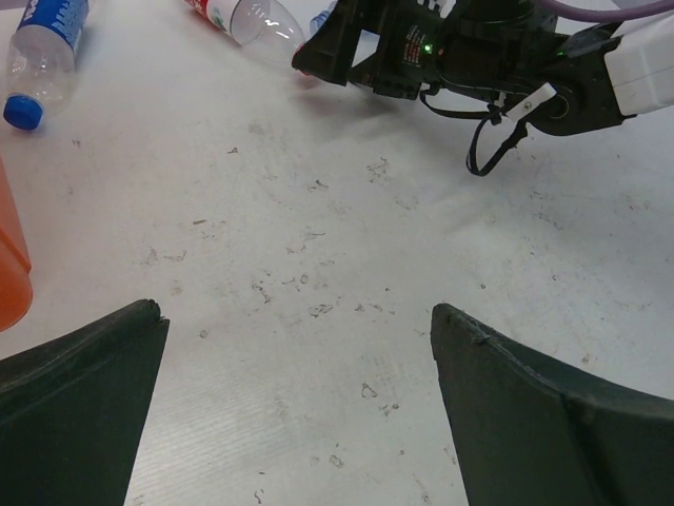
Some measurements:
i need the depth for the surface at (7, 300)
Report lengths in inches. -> 12.8 inches
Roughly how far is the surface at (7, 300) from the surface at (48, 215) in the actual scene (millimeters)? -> 101 millimeters
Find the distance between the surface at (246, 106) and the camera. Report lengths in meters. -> 0.499 meters
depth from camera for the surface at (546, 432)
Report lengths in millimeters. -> 77 millimeters
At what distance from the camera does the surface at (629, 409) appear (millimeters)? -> 66 millimeters
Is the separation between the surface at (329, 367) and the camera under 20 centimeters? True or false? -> false
